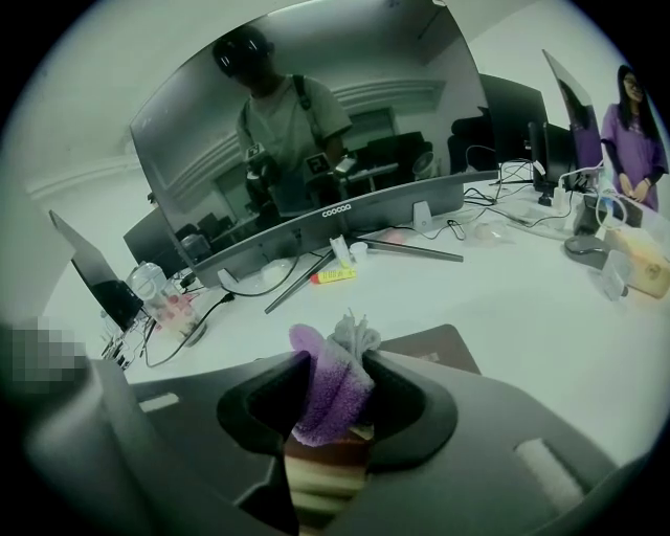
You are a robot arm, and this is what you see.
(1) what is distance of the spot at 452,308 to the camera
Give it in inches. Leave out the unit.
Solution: 6.0
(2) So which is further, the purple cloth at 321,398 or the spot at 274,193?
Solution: spot at 274,193
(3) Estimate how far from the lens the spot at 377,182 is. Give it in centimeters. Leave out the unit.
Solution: 21.0
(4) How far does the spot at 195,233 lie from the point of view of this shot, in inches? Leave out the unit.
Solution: 9.2
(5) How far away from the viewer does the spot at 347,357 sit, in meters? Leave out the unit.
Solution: 0.090
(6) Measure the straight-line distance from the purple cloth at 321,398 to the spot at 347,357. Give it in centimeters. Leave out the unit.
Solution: 2.9
